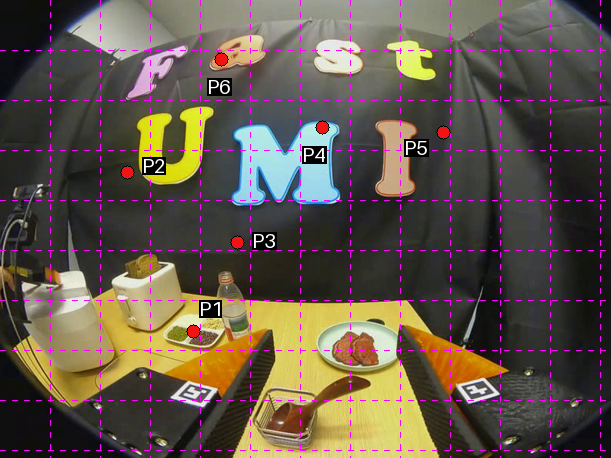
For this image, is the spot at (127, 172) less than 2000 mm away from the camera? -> Yes
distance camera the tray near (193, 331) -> 570 mm
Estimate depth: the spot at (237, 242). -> 845 mm
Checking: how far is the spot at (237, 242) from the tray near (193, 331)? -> 386 mm
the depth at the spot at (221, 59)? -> 740 mm
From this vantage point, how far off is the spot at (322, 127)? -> 782 mm
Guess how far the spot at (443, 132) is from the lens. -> 758 mm
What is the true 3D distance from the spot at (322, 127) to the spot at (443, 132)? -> 459 mm
